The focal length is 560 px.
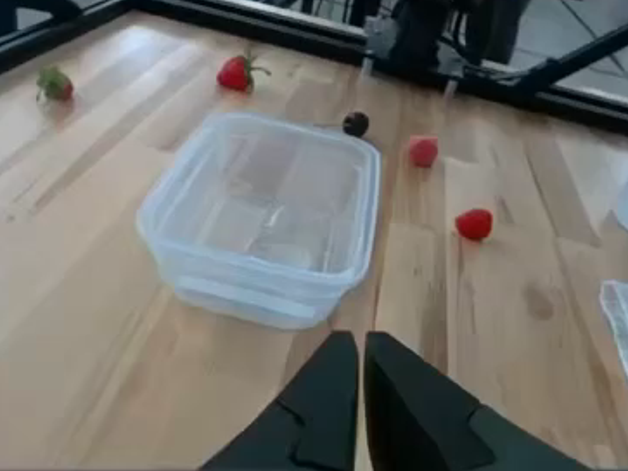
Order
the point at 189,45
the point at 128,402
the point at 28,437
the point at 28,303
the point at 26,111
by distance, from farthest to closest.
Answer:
the point at 189,45 → the point at 26,111 → the point at 28,303 → the point at 128,402 → the point at 28,437

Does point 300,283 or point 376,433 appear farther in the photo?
point 300,283

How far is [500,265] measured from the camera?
0.410m

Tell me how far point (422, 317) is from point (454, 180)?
198 mm

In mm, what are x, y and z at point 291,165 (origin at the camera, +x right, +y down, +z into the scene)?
(-17, -53, 434)

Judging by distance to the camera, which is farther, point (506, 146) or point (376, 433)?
point (506, 146)

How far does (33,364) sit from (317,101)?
1.352ft

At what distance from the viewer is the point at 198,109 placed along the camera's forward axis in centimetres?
52.6

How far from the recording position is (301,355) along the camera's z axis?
0.303 metres

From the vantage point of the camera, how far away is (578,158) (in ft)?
2.002

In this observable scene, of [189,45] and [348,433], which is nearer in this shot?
[348,433]

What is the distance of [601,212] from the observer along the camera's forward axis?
51.4 centimetres

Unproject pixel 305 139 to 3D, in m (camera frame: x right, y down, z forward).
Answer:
(-0.006, -0.070, 0.414)

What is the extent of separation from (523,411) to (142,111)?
390 mm

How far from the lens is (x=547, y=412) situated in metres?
0.302

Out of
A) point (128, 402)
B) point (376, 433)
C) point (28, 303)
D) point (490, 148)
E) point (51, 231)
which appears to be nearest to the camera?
point (376, 433)

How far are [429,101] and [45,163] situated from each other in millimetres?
429

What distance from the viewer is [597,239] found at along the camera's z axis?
470 mm

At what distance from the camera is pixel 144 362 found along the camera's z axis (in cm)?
27.8

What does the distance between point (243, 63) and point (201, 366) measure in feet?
1.242

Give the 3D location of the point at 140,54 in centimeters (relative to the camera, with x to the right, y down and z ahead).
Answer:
(-18.5, -19.3, 61.0)

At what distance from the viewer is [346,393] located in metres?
0.077

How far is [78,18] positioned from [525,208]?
51.0cm
